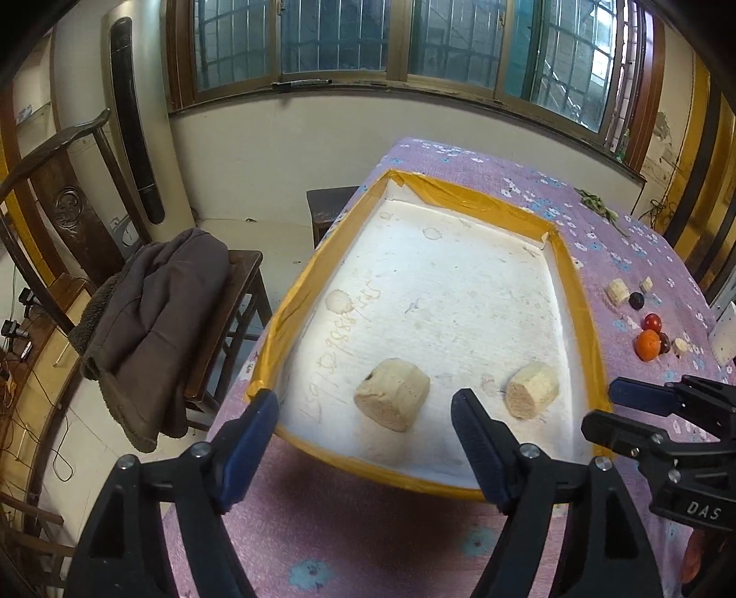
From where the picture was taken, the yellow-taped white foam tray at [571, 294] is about 22.4 cm away.
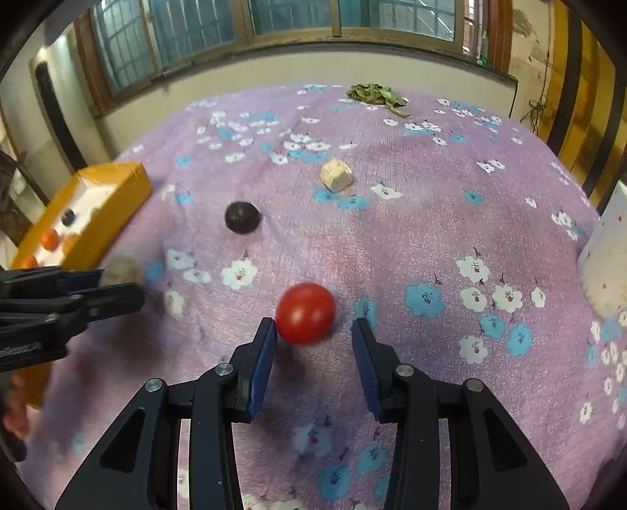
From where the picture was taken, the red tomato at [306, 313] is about 11.0 cm away.
